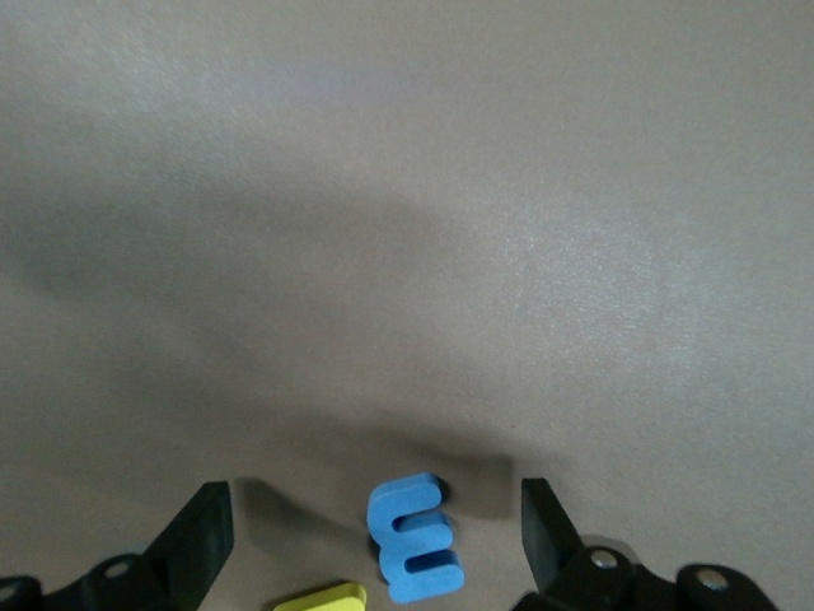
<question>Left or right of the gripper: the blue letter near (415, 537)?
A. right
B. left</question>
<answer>A</answer>
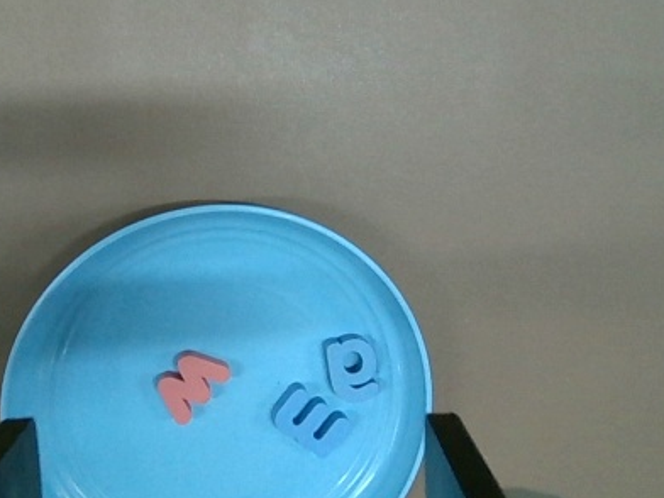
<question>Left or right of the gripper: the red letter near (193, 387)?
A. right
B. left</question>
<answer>B</answer>
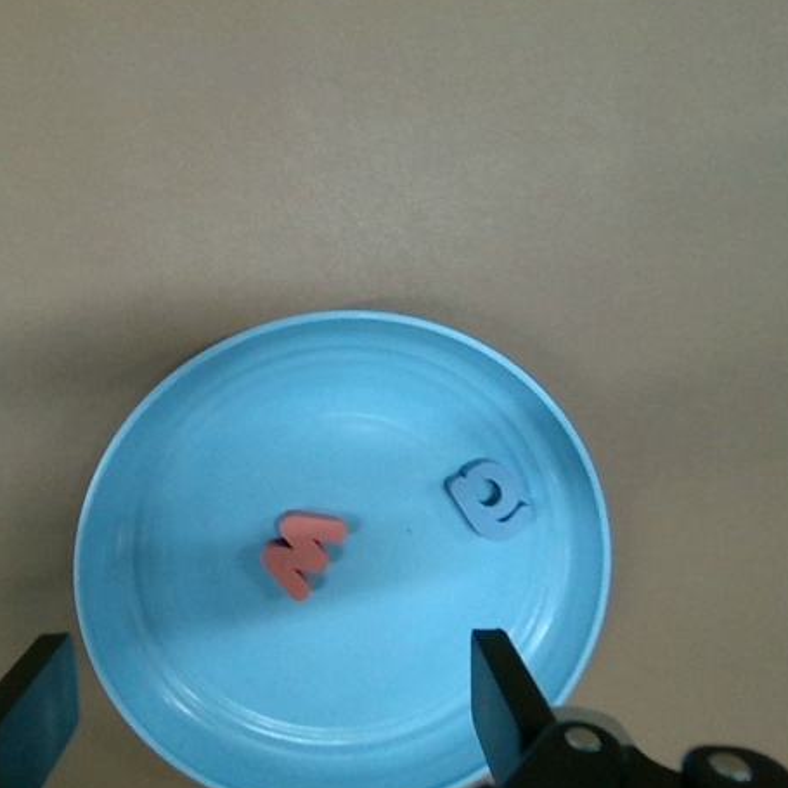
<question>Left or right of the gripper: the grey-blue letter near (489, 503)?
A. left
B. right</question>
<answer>B</answer>
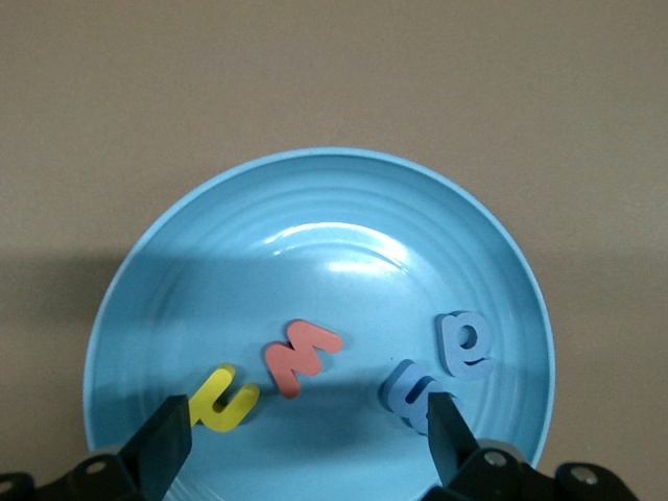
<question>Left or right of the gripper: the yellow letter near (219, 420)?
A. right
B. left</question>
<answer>B</answer>
